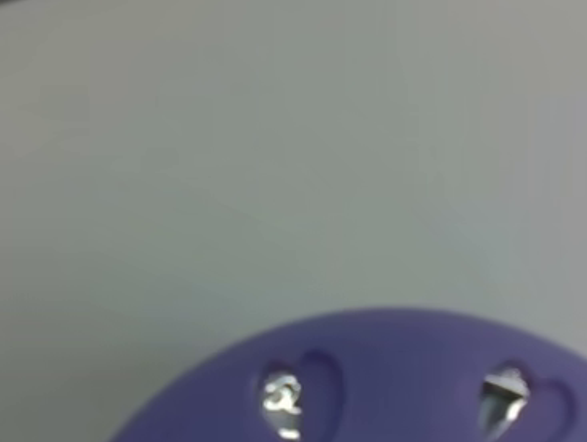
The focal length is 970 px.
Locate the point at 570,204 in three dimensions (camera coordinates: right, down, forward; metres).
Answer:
(0.047, -0.003, 0.165)

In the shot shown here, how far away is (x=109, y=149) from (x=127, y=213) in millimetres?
13

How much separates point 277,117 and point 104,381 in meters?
0.056

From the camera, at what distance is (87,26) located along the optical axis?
186 mm

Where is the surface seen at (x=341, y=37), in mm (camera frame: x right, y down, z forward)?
(9, -34, 182)

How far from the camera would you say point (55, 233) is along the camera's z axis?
0.168m

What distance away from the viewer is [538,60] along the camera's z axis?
0.177 metres

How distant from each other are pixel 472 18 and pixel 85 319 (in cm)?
8.9

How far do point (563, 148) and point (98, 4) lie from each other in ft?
0.298

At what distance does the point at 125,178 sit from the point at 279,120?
0.029m

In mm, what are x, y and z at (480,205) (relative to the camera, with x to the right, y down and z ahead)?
(32, -3, 166)

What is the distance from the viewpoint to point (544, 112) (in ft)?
0.566

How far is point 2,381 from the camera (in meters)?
0.156

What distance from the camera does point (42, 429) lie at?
0.501 ft

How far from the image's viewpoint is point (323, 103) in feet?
0.579

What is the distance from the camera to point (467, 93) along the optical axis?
0.175 metres

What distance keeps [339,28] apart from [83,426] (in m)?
0.086

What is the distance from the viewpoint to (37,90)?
0.181 metres
